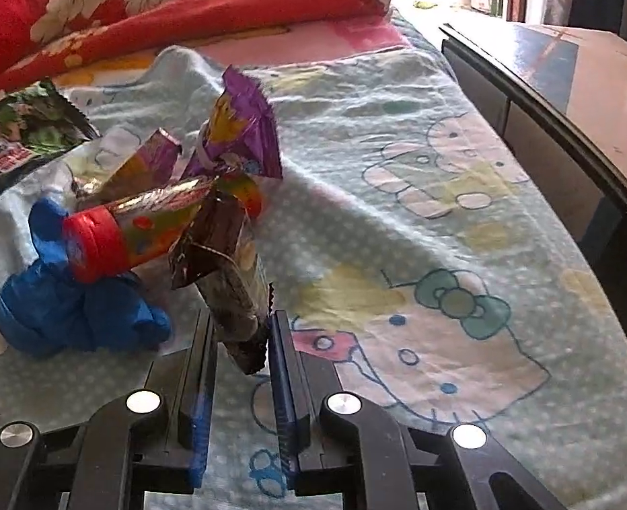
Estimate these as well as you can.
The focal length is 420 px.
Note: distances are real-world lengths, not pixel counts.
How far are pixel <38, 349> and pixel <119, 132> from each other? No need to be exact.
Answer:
19 cm
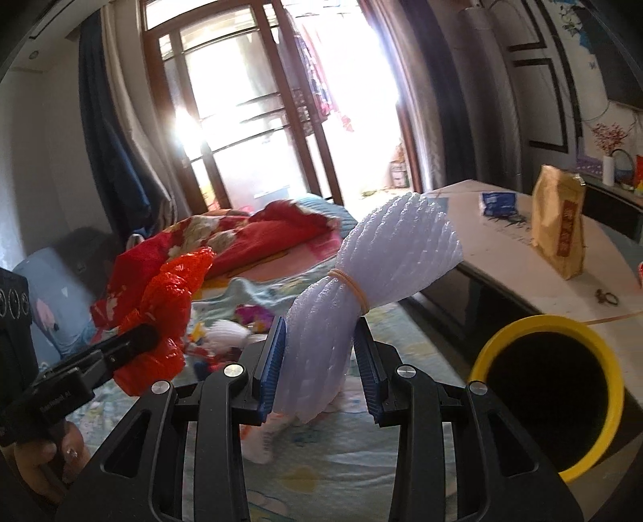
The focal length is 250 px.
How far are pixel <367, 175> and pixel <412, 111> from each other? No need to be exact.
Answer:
122 cm
